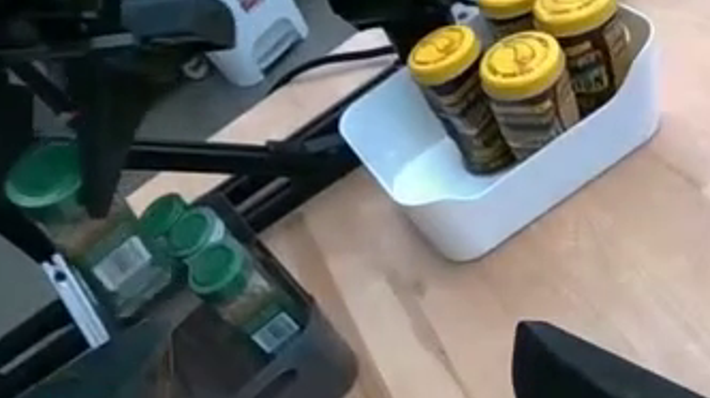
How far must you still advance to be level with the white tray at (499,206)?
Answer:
About 13.4 inches
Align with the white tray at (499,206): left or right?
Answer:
Right
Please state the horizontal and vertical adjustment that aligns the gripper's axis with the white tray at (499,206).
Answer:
Right by 5.4 inches / down by 3.7 inches
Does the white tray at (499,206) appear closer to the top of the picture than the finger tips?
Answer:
Yes
